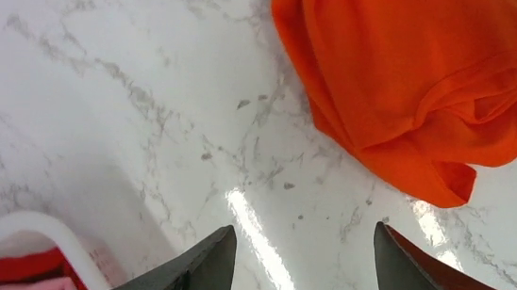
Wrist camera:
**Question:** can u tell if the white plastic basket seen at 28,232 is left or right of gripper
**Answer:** left

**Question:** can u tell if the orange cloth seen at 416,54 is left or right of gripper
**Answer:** right

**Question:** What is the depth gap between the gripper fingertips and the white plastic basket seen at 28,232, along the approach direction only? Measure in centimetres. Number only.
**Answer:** 6.0

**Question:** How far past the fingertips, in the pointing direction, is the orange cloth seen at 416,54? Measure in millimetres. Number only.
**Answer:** 224

